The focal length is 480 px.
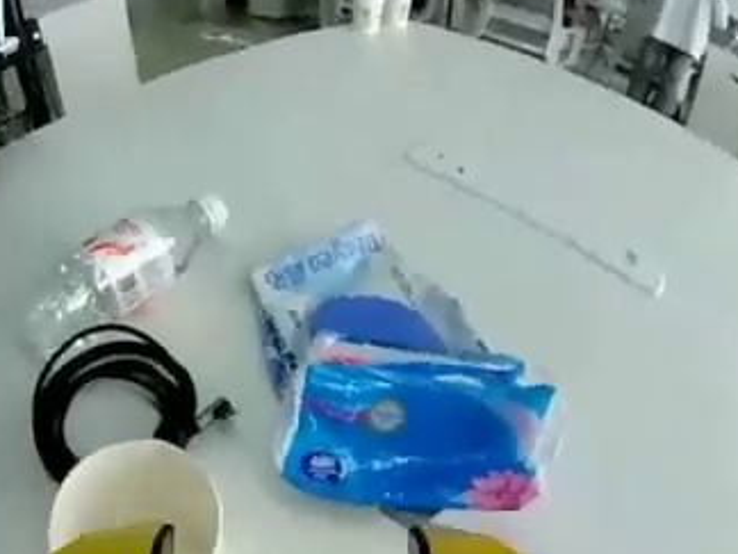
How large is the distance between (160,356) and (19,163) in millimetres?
418

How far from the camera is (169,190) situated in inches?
17.12

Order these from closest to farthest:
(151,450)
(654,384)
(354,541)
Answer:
(151,450) < (354,541) < (654,384)

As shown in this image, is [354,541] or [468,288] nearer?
[354,541]

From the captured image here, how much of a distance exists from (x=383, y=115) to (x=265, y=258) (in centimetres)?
30.9

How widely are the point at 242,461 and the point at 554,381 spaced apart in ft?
0.692

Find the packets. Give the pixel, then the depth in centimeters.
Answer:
(411,413), 23.9 centimeters

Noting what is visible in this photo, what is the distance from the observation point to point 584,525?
0.767ft

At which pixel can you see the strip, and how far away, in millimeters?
[536, 215], 453 millimeters

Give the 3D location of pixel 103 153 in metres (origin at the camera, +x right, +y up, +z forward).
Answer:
(-0.304, 0.152, 0.490)

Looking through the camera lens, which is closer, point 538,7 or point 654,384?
point 654,384

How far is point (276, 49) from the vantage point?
79.9 cm

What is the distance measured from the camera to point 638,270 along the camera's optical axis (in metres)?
0.412

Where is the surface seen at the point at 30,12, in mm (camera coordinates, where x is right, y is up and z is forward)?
(-1413, 1238, 1502)

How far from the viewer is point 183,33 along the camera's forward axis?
11.765 feet

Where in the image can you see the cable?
(112, 400)

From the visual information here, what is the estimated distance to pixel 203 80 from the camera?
666 mm

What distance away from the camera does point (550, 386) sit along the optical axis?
0.231 metres

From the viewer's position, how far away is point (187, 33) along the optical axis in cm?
359.1

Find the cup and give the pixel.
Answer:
(135, 511)

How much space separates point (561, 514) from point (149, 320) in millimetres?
300

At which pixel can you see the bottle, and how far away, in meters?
[121, 267], 0.284 meters
